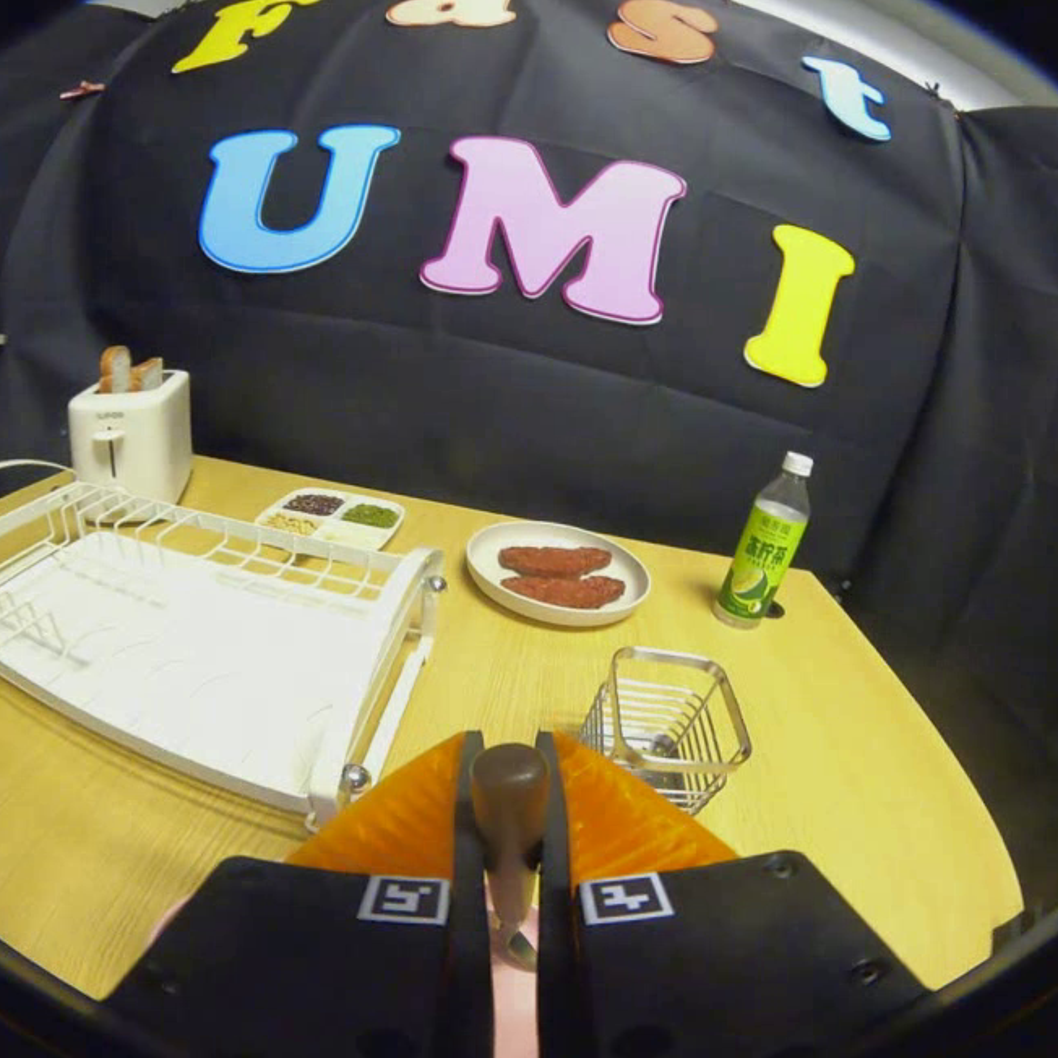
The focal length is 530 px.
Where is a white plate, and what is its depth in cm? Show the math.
Location: (520, 533)
Opposite edges: (466, 554), (647, 594)
Apparent span = sqrt((647 - 466)**2 + (594 - 554)**2) = 185 px
Actual span ~ 19.7 cm
Depth = focal length * actual span / apparent span = 530 * 19.7 / 185 = 56.4 cm
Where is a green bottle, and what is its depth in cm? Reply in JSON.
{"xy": [779, 516], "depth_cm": 48.0}
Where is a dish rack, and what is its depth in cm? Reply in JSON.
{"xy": [210, 630], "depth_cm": 36.0}
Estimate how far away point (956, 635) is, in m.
0.645
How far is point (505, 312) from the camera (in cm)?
66.0
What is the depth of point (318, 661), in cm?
36.0
